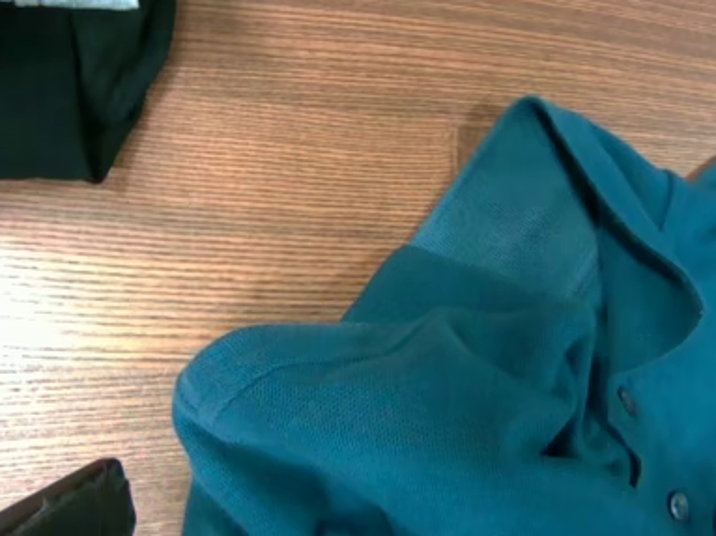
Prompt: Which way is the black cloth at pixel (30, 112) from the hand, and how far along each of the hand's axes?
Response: Left 12.0 cm, up 3.7 cm, forward 11.3 cm.

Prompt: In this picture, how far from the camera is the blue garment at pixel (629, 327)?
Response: 25.9 cm.

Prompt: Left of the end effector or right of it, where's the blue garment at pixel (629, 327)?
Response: Right.

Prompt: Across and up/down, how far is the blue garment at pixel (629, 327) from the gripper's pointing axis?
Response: Right 8.6 cm, down 6.1 cm.

